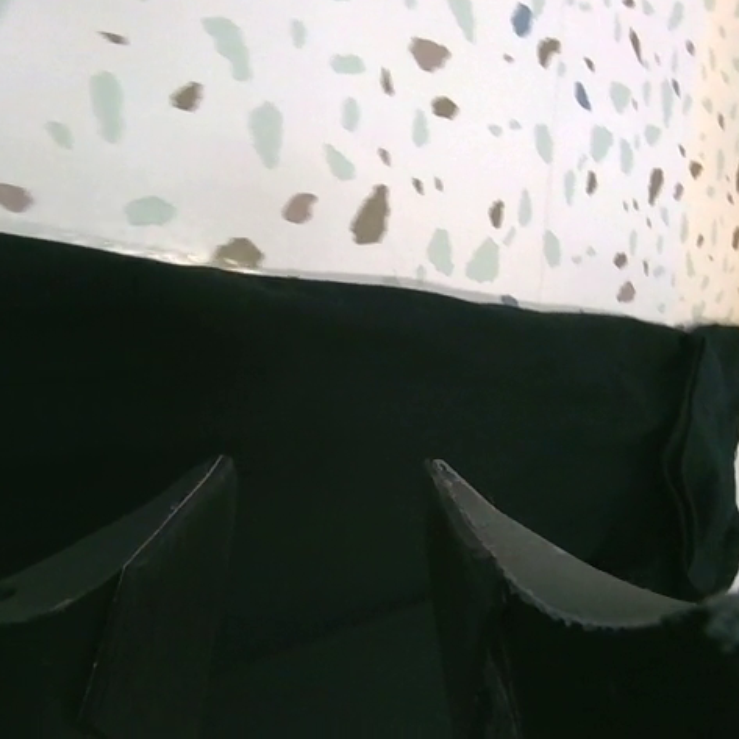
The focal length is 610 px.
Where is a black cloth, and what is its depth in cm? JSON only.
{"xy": [39, 383], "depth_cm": 15.1}
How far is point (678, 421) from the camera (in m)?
0.352
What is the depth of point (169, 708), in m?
0.095
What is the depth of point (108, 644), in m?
0.071
